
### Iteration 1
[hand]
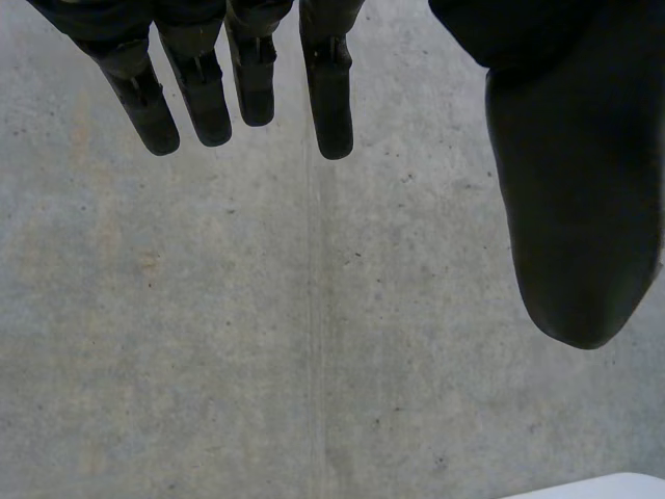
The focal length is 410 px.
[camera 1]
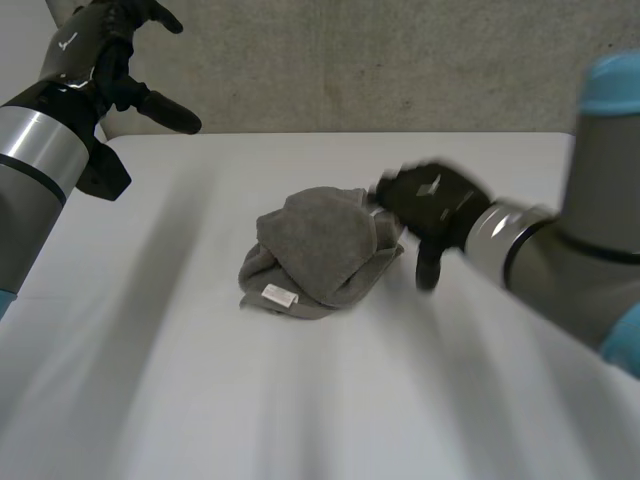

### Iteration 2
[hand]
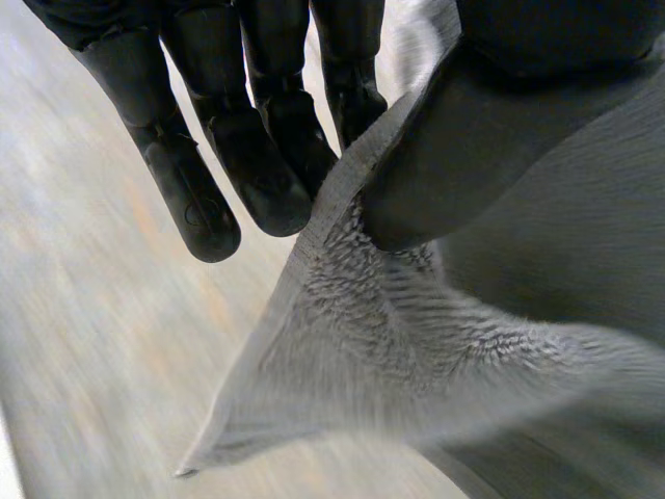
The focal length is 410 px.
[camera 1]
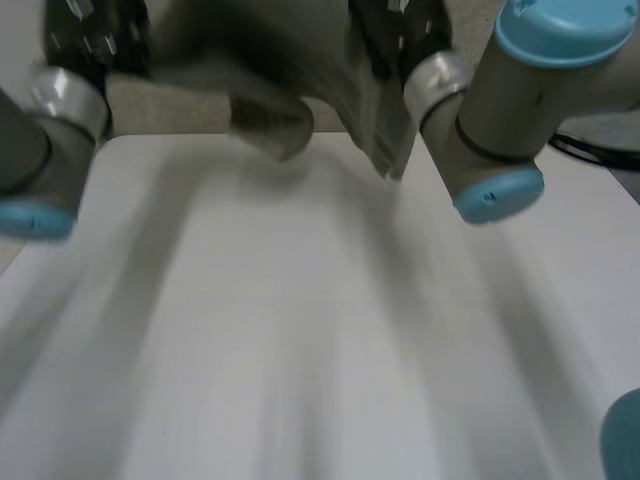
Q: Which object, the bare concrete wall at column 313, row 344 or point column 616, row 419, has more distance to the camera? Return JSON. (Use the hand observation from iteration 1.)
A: {"result": "point column 616, row 419"}
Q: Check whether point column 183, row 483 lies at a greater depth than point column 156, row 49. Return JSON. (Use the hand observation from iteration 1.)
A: {"result": false}
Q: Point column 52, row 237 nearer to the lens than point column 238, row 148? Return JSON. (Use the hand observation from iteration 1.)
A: {"result": true}
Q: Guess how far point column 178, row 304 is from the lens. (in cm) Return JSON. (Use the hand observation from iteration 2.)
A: {"result_cm": 53.3}
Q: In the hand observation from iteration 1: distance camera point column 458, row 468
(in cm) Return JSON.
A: {"result_cm": 69.5}
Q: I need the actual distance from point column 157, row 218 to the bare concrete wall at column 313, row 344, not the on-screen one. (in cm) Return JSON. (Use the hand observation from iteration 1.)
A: {"result_cm": 30.4}
